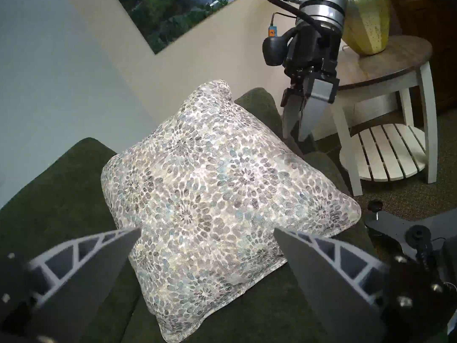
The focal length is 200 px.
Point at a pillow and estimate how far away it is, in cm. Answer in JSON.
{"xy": [199, 198], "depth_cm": 34.3}
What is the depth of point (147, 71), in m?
1.496
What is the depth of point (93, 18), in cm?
131.1
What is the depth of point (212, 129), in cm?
37.9
